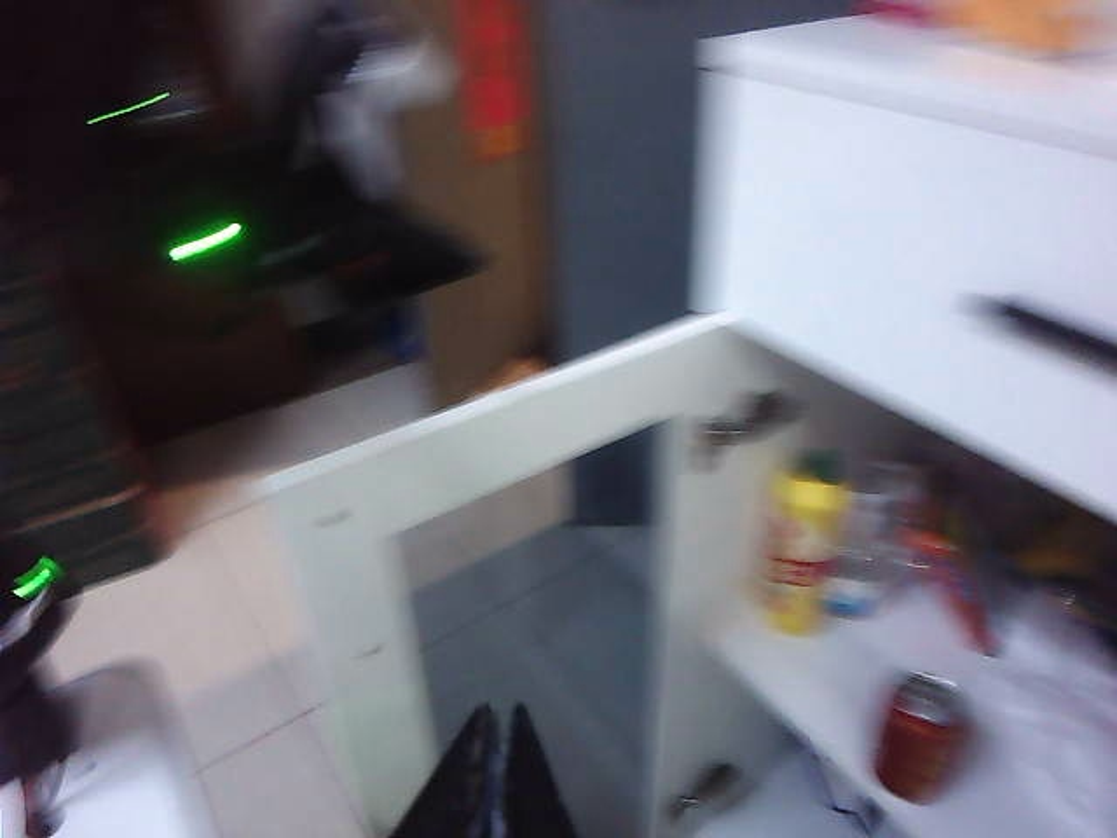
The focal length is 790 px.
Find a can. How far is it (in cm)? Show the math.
Position in the image: (918, 734)
Endpoints: (882, 723), (963, 755)
Size in pixels = sqrt((963 - 882)**2 + (755 - 723)**2) = 87 px
Physical size ~ 7.2 cm
Distance = focal length * physical size / size in pixels = 790 * 7.2 / 87 = 65.4 cm
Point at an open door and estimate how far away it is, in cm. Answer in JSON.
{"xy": [487, 444], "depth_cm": 55.1}
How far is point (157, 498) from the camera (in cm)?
185.2
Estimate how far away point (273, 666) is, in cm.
146.0
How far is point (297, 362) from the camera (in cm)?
215.4
